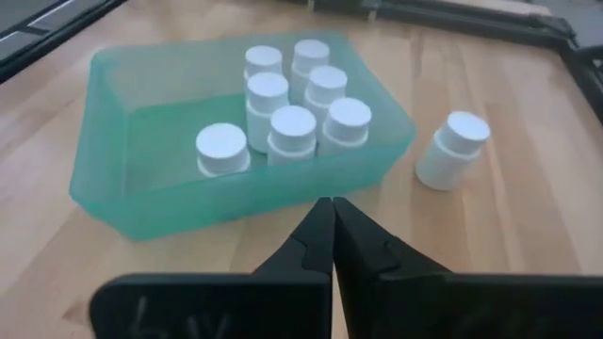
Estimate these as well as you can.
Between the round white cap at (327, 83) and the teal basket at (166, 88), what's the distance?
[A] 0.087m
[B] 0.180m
[B]

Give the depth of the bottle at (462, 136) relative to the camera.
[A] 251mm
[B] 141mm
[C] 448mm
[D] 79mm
[A]

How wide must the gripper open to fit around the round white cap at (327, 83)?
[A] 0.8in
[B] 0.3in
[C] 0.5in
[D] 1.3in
[D]

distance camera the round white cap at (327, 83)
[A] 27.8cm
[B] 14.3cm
[A]

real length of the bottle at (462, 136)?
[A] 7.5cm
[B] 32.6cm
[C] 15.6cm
[A]

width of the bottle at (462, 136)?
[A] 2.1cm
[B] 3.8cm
[B]

